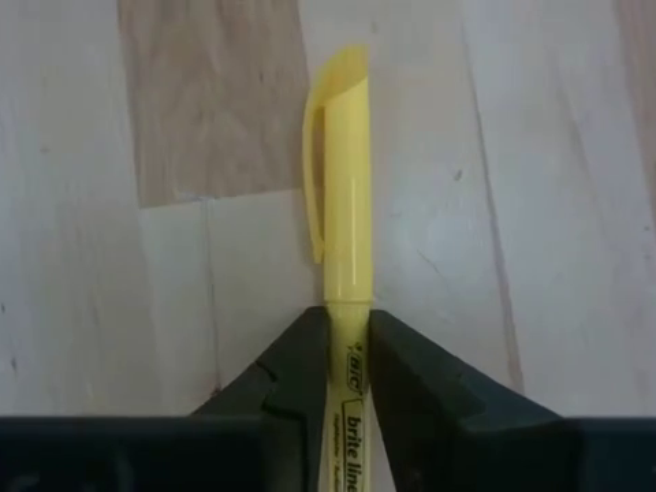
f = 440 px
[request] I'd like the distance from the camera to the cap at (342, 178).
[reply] The distance between the lens and the cap at (342, 178) is 9.8cm.
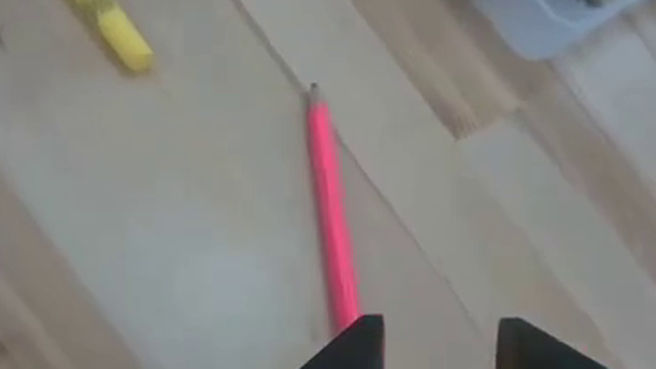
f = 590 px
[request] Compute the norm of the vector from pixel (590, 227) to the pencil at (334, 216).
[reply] The vector from pixel (590, 227) to the pencil at (334, 216) has a length of 11.4cm.
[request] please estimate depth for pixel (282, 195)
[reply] From the look of it, pixel (282, 195) is 19.0cm from the camera.
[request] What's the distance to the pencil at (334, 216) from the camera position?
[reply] The camera is separated from the pencil at (334, 216) by 19.0cm.
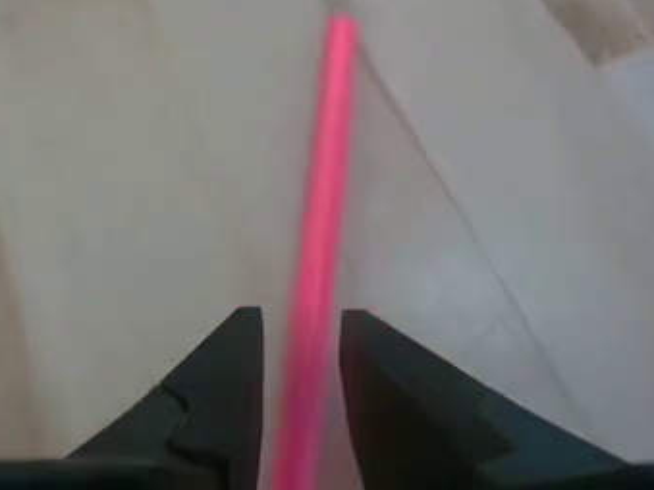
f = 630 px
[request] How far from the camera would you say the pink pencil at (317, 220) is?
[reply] The camera sees the pink pencil at (317, 220) at a depth of 13.2cm.
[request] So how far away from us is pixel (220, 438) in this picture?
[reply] Pixel (220, 438) sits 6.2cm from the camera.
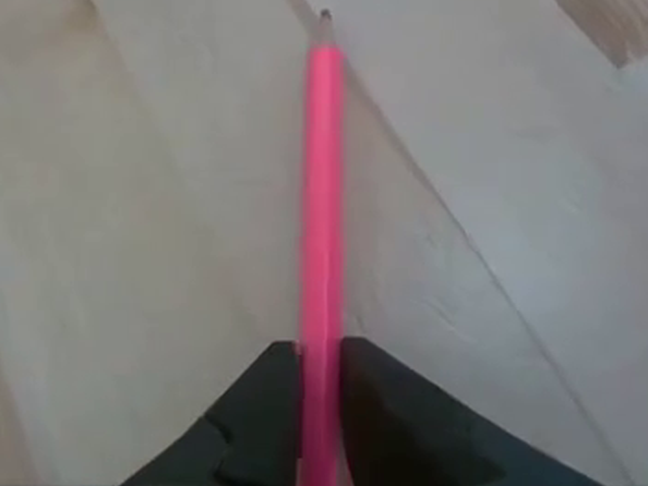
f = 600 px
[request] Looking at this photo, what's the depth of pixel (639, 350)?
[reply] Relative to the camera, pixel (639, 350) sits at a depth of 9.7cm.
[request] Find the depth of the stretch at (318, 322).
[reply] The distance between the lens and the stretch at (318, 322) is 9.6cm.
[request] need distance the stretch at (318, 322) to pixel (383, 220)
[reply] Measured point to point, the stretch at (318, 322) and pixel (383, 220) are 2.1cm apart.
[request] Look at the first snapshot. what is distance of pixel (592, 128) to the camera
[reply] In camera coordinates, pixel (592, 128) has a depth of 11.7cm.
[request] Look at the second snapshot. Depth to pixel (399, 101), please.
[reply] The scene depth at pixel (399, 101) is 22.5cm.
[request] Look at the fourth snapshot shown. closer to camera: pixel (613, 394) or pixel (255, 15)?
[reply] When pixel (613, 394) and pixel (255, 15) are compared by distance to the camera, the closer is pixel (613, 394).
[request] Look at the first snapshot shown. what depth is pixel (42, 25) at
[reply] From where the picture was taken, pixel (42, 25) is about 10.2cm away.
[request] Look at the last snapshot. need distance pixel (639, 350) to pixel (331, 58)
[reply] Going straight from pixel (639, 350) to pixel (331, 58) covers 7.1cm.
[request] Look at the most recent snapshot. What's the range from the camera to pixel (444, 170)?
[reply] Pixel (444, 170) sits 10.7cm from the camera.
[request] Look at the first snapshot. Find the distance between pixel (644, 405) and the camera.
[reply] From the lens, pixel (644, 405) is about 11.3cm away.
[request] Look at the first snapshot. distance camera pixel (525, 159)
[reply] Relative to the camera, pixel (525, 159) sits at a depth of 11.4cm.
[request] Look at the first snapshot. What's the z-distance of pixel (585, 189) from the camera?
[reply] Pixel (585, 189) is at a depth of 11.5cm.
